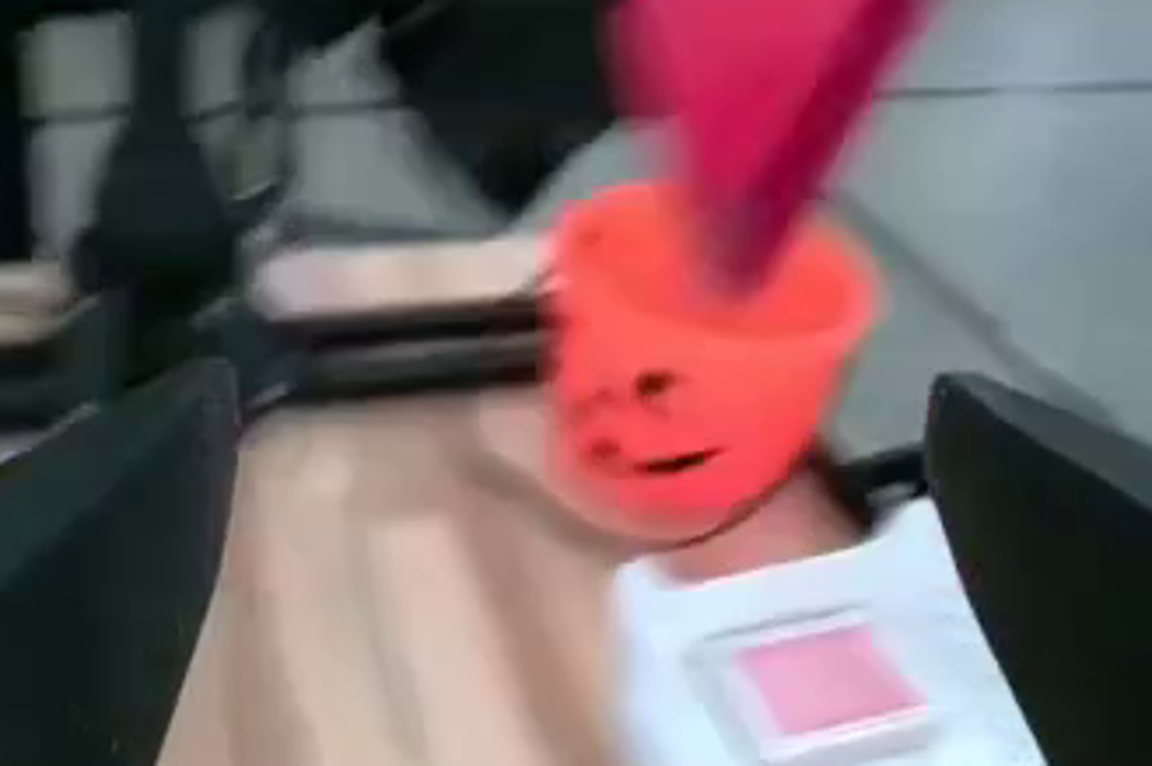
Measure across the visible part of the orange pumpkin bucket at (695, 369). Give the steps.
Actual size ~ 15.3 cm
Edges: (553, 331), (834, 390)
Size in pixels = sqrt((834 - 553)**2 + (390 - 331)**2) = 287 px
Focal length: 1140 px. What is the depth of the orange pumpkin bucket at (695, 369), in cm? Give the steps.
Depth = focal length * actual size / size in pixels = 1140 * 15.3 / 287 = 60.8 cm
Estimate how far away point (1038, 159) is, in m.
3.284
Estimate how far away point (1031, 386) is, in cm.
231.0
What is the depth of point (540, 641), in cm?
56.2
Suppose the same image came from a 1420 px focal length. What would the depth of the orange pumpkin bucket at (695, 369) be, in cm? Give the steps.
Depth = focal length * actual size / size in pixels = 1420 * 15.3 / 287 = 75.7 cm
